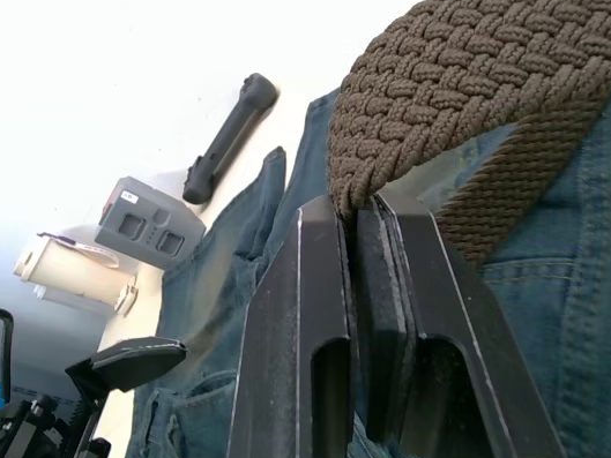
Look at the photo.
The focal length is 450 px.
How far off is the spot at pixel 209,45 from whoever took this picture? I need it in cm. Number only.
69.1
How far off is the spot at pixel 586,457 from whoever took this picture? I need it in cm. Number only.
13.6
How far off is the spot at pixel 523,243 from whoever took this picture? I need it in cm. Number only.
18.6
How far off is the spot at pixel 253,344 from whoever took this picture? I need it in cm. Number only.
6.2
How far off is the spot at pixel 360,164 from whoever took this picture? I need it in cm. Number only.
8.3
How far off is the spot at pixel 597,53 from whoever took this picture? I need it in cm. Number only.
7.4
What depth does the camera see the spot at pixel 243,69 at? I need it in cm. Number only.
71.5
